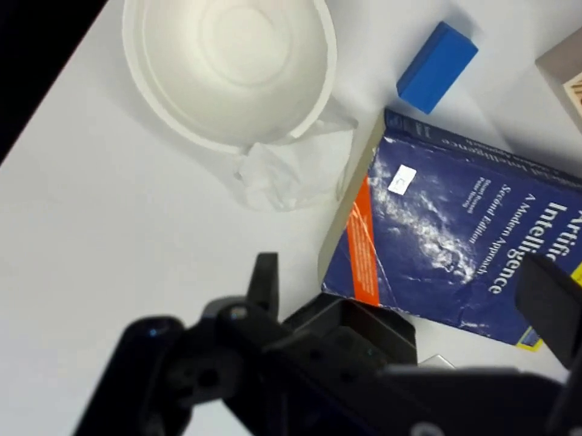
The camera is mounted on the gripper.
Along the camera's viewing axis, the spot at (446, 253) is 0.395 m out.
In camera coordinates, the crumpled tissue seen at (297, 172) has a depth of 0.375 m.
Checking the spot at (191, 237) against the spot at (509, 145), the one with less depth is the spot at (509, 145).
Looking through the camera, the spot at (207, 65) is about 0.378 m away.
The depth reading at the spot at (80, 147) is 0.432 m.
